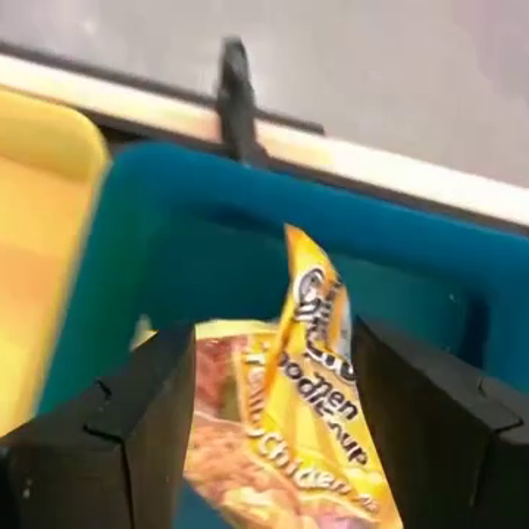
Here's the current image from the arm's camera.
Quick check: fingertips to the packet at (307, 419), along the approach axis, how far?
4.6 cm
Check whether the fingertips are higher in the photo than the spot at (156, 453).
yes
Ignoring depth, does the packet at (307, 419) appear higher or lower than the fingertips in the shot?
lower
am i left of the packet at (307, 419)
yes
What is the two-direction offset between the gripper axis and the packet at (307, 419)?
right: 1.5 cm / down: 5.9 cm
